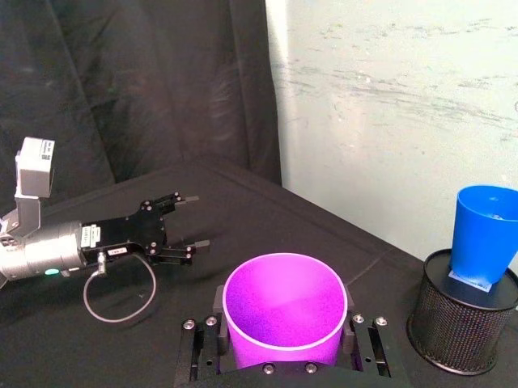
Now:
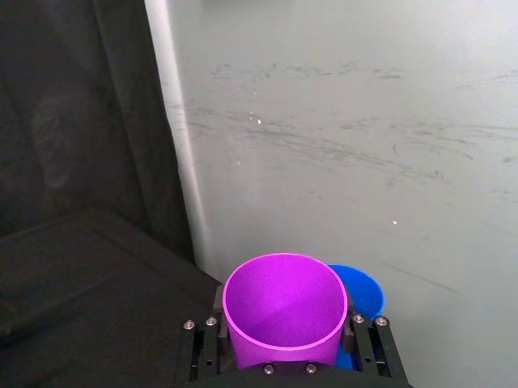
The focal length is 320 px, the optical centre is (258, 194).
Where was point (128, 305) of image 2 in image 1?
[266, 227]
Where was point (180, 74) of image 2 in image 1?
[287, 34]
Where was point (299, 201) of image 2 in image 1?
[401, 156]
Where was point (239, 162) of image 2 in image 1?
[340, 119]
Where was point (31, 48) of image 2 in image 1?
[176, 12]
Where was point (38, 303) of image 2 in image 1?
[195, 221]
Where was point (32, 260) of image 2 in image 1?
[177, 192]
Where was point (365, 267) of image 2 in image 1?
hidden
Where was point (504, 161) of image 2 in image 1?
out of view
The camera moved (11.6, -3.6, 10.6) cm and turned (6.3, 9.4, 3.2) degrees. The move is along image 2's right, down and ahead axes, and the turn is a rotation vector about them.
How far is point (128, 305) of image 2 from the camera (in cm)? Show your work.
Same point in image 1: (266, 227)
Lens distortion: small
Without the rotation = (266, 227) rotated by (-6.3, -9.4, -3.2) degrees = (216, 265)
Parallax in x = 216 − 128 = 88 px
Pixels from centre = 216 − 258 = -42 px
Depth = (focal length × move right − pixels from centre × move ahead) / parallax = (320 × 11.6 − (-42) × 10.6) / 88 = (3712 − (-445.2)) / 88 = 4157.2 / 88 = 47.2 cm
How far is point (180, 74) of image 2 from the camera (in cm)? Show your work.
Same point in image 1: (287, 34)
Lens distortion: small
Without the rotation = (287, 34) rotated by (-6.3, -9.4, -3.2) degrees = (227, 76)
Parallax in x = 227 − 180 = 47 px
Pixels from centre = 227 − 258 = -31 px
Depth = (focal length × move right − pixels from centre × move ahead) / parallax = (320 × 11.6 − (-31) × 10.6) / 47 = (3712 − (-328.6)) / 47 = 4040.6 / 47 = 86.0 cm
